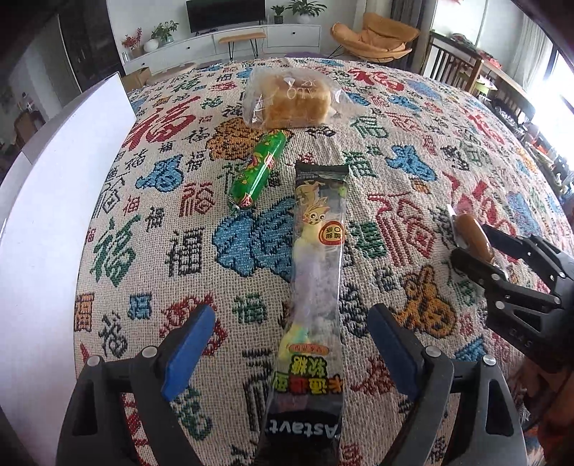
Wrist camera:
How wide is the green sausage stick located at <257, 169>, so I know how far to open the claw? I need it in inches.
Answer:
0.8 inches.
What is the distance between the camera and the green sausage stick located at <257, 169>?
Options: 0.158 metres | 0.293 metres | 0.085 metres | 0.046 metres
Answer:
0.158 metres
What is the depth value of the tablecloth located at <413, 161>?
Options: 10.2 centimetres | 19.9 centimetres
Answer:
19.9 centimetres
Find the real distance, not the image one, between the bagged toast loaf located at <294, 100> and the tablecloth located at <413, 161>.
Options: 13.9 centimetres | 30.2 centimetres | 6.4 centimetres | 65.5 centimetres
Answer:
13.9 centimetres
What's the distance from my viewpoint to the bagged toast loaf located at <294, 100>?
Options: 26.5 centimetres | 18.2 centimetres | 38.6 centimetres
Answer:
18.2 centimetres
